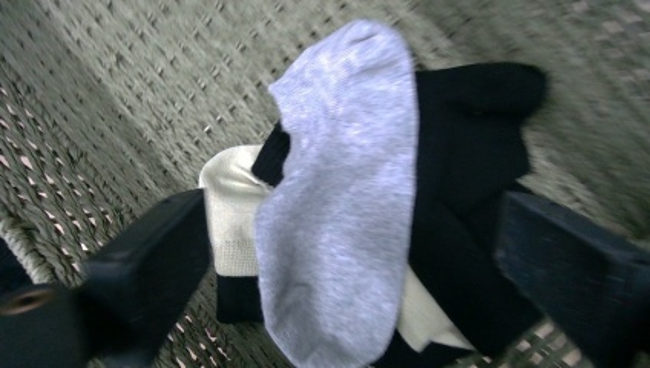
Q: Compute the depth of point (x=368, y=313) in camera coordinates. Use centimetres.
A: 15.1cm.
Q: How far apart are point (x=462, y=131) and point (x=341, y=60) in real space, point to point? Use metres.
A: 0.063m.
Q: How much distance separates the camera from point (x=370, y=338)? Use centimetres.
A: 14.9cm.
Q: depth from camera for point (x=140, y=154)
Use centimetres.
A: 20.3cm.
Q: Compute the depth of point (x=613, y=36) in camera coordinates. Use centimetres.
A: 15.5cm.
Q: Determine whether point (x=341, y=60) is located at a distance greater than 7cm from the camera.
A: Yes.
